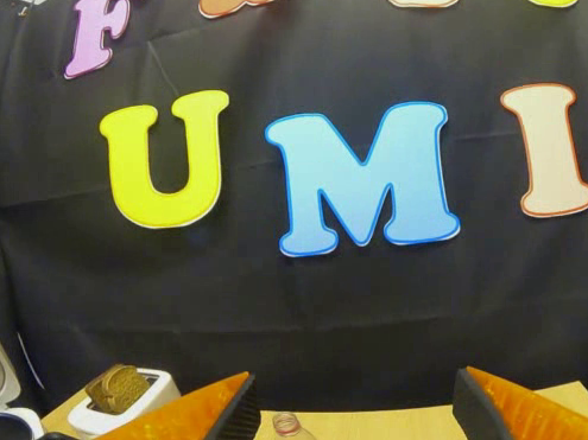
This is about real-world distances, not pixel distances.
The spot at (156, 260) lies at a distance from the spot at (149, 216) of about 0.107 m.
In this image, the depth of the spot at (190, 138) is roughly 0.759 m.
The distance from the camera to the spot at (109, 246) is 0.807 m.
The distance from the spot at (190, 138) to the spot at (109, 246) is 0.335 m.
The distance separating the spot at (220, 104) and the spot at (409, 160) is roughly 0.401 m.
